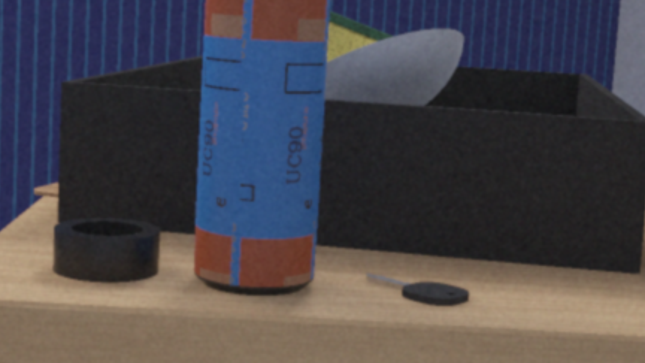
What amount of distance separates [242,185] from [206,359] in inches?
2.85

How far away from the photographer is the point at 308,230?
1.674ft

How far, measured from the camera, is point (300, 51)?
0.49 m

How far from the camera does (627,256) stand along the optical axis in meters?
0.59

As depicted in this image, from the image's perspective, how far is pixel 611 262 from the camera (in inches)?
23.41

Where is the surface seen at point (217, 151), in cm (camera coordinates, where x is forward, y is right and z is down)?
(49.8, -4.4, -1.2)

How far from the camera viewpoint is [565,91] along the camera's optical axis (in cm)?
97.2

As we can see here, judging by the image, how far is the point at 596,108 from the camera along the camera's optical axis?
81.0 cm

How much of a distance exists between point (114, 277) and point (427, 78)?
0.792ft

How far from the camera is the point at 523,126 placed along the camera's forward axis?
59.1 cm

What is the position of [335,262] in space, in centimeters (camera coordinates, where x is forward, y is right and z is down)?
(57.9, 0.6, 3.9)

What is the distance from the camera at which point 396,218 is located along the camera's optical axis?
1.988ft

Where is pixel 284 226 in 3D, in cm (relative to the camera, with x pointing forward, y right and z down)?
(50.0, -1.6, 1.9)

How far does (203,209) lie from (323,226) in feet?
0.38

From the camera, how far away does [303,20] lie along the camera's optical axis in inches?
19.24

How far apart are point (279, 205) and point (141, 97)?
15.0cm
